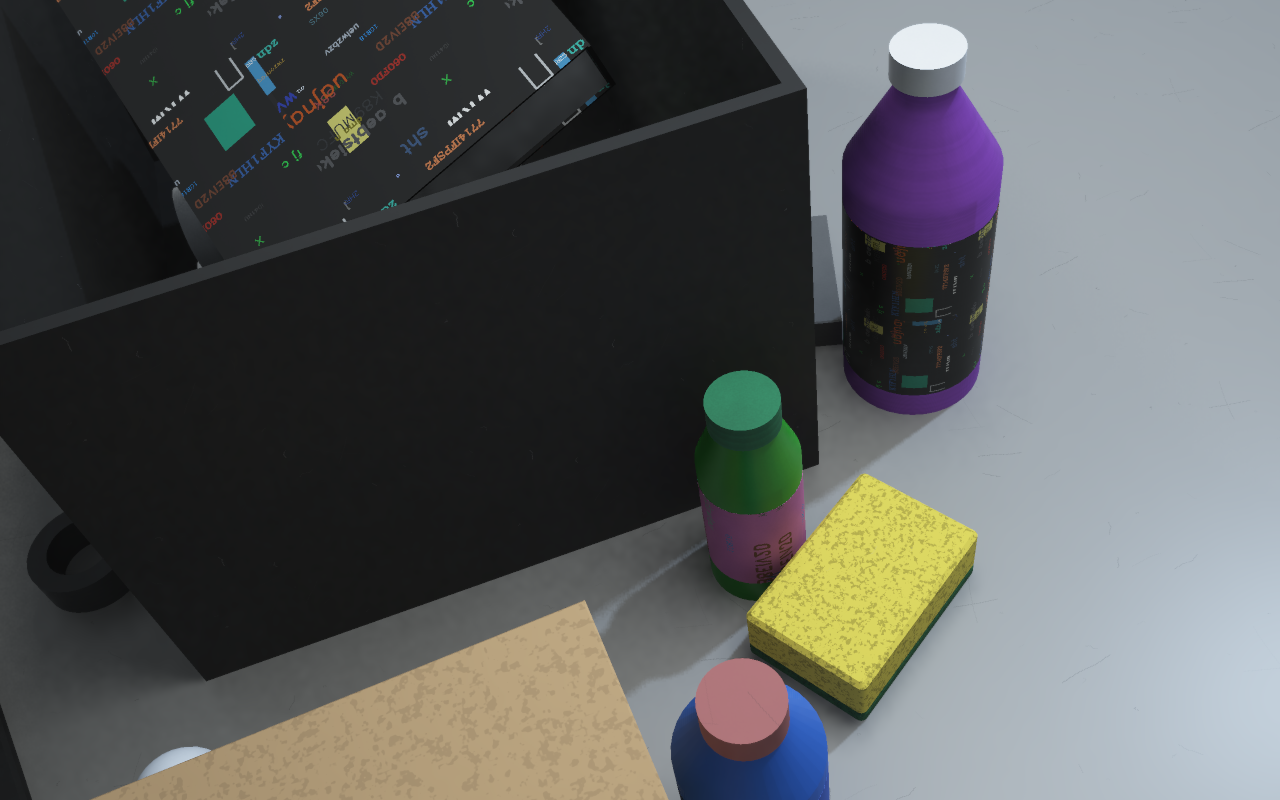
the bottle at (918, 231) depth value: 0.527 m
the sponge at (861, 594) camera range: 0.526 m
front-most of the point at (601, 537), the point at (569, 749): the point at (569, 749)
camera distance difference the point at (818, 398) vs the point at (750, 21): 0.165 m
